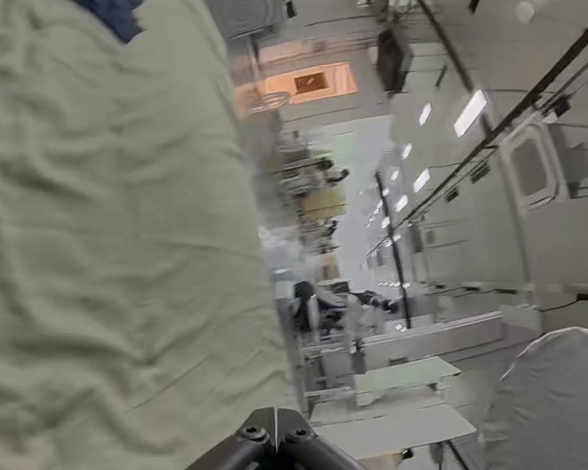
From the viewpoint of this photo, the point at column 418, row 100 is 651 cm away.
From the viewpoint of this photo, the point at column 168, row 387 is 37 cm away.
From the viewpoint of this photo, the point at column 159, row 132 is 48 cm away.
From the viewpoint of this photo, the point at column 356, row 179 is 717 cm away.
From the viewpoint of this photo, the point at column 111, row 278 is 31 cm away.
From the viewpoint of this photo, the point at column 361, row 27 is 635 cm away.
